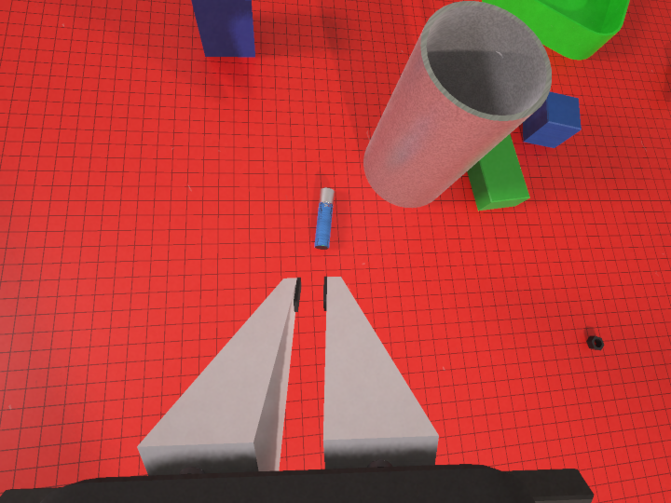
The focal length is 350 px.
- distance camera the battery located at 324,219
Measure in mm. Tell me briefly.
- Estimated at 247 millimetres.
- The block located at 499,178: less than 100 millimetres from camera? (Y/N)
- N
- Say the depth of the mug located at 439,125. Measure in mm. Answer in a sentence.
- The depth is 177 millimetres.
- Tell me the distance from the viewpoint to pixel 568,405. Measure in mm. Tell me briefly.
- Close to 254 millimetres.
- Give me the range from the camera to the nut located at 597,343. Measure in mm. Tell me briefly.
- Maybe 268 millimetres.
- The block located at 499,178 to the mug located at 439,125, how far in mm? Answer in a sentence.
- I'd say 117 millimetres.
